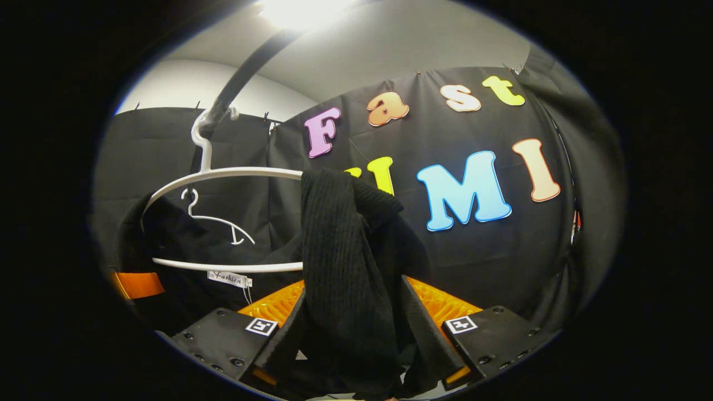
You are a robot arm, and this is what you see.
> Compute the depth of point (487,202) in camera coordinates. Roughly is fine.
That's 0.54 m.
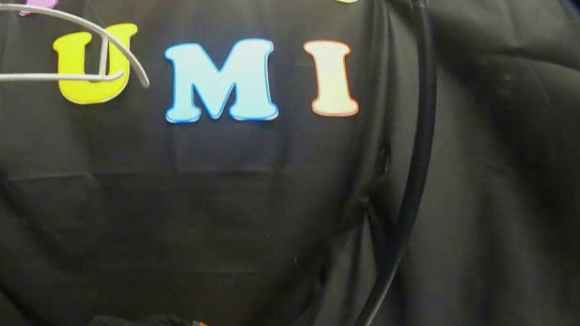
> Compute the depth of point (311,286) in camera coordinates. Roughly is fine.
That's 1.04 m.
